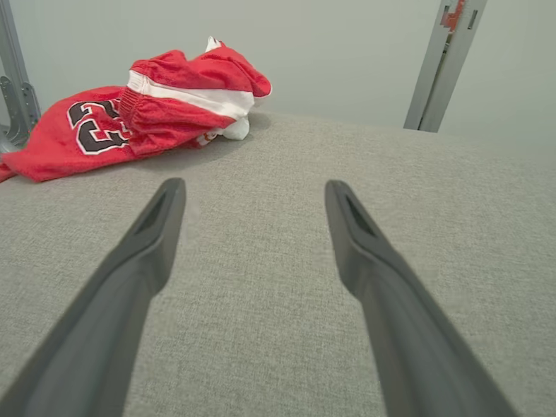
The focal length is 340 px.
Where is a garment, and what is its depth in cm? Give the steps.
Location: (111, 125)
Edges: (32, 132), (268, 80)
Size in pixels = sqrt((268 - 32)^2 + (132 - 80)^2) = 242 px
True size: about 27.9 cm
Distance from the camera = focal length * true size / size in pixels = 340 * 27.9 / 242 = 39.2 cm
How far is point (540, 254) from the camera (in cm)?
26.2
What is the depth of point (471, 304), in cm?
22.4
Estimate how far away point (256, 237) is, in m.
0.269
